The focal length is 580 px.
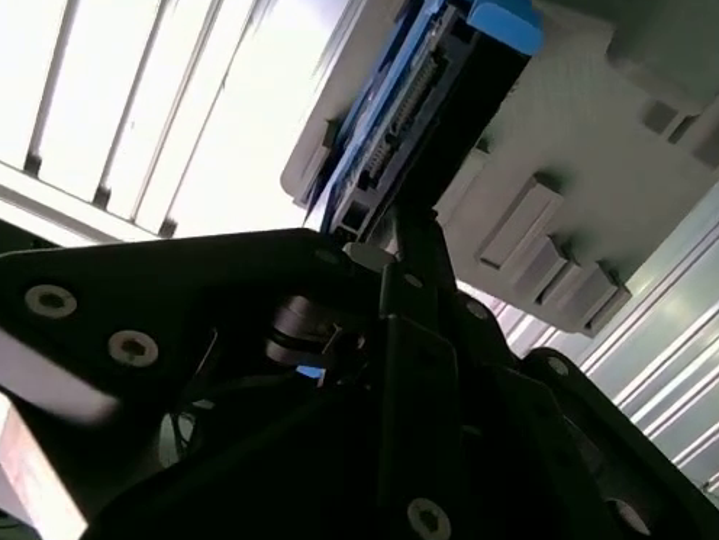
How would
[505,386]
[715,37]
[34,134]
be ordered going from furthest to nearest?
[34,134] → [715,37] → [505,386]

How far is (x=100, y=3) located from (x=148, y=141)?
2.70 inches

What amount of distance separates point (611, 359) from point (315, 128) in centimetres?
24.1

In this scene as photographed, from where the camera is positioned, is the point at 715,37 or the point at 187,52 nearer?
the point at 715,37

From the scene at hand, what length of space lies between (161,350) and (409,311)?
0.163ft

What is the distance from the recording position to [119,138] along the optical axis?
12.22 inches

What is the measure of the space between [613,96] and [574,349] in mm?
162

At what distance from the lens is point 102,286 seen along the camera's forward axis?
0.271 feet

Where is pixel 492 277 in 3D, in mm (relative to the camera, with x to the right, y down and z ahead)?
(77, 5, 335)

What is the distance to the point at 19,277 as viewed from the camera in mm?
77

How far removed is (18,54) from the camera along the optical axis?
289 millimetres

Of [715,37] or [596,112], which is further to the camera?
[596,112]

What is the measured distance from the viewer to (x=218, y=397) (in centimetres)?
9.3

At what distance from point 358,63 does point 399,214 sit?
6.05 inches

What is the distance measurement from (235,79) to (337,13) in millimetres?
60

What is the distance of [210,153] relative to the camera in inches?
12.31

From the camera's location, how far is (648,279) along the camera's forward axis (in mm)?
341

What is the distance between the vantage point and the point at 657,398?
0.389 metres

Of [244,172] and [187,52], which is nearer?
[187,52]

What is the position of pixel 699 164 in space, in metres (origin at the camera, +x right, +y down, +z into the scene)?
(0.179, -0.055, 0.299)

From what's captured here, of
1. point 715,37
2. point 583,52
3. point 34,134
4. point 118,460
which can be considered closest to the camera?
point 118,460

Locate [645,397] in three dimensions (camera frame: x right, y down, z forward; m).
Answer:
(0.197, 0.087, 0.388)

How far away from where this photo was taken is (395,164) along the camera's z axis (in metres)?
0.152
